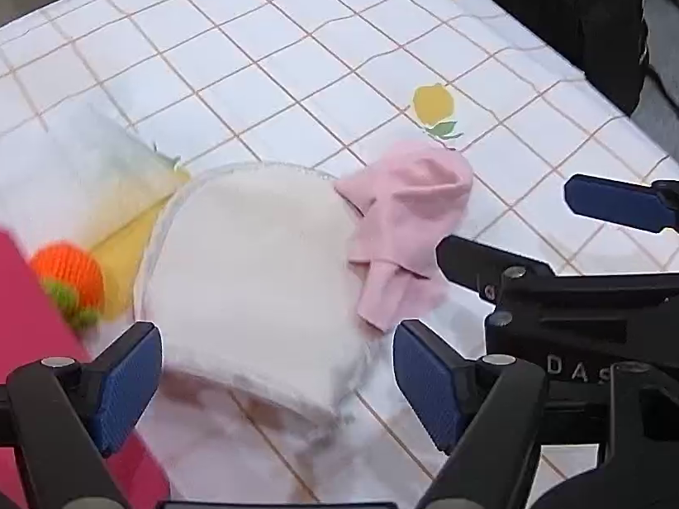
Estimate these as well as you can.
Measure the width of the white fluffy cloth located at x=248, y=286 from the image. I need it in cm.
Close to 11.7 centimetres.

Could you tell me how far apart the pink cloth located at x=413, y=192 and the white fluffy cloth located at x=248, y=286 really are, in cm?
I get 10.0 centimetres.

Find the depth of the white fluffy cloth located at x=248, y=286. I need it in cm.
About 32.5 centimetres.

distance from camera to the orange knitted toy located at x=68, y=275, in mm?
Around 286 millimetres.

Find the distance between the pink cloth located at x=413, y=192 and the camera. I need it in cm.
It's 31.6 centimetres away.

